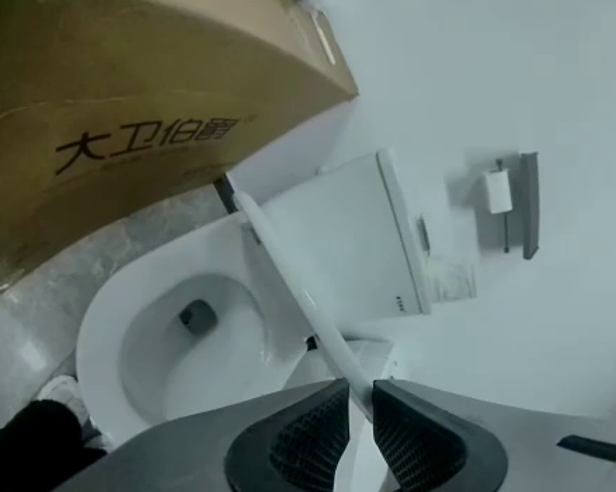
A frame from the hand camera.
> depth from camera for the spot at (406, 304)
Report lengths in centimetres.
around 40.9 cm
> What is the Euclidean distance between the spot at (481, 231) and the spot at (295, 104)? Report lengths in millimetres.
around 610 mm
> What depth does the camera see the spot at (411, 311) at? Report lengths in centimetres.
around 40.9 cm
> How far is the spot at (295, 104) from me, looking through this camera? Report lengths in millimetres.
around 462 mm
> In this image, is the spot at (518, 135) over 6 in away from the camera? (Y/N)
Y
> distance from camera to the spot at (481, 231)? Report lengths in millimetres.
around 499 mm
